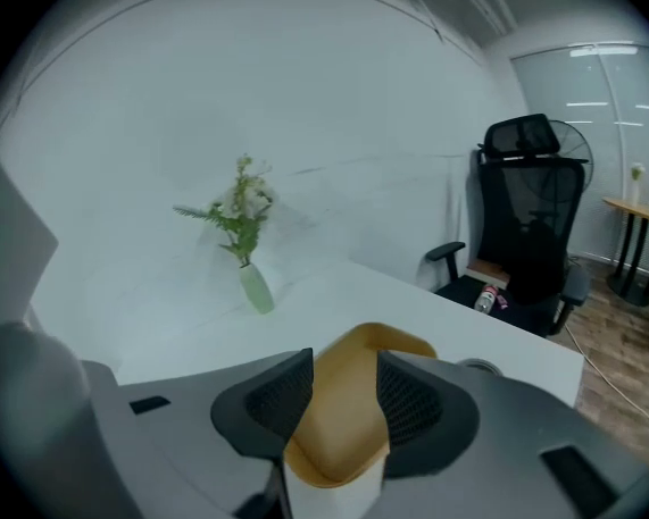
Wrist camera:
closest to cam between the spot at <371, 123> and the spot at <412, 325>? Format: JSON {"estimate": "spot at <412, 325>"}
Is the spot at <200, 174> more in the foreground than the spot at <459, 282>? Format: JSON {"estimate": true}
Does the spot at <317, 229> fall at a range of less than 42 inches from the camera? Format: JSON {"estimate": true}
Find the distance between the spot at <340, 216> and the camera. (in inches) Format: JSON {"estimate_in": 22.0}
